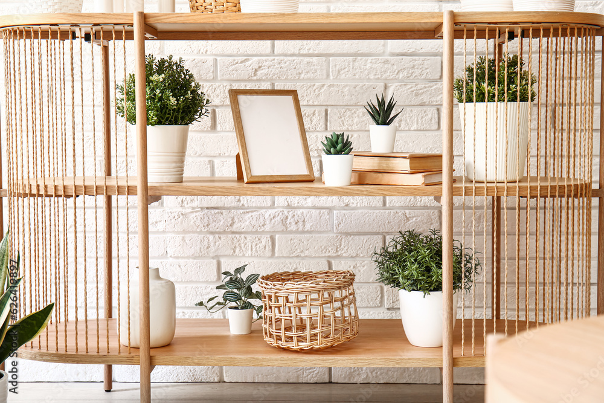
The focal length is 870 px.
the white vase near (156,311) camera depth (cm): 205.7
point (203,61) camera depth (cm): 243.7
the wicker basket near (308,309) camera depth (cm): 201.9
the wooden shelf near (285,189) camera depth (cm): 198.9
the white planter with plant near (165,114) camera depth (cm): 205.6
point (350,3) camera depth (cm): 243.4
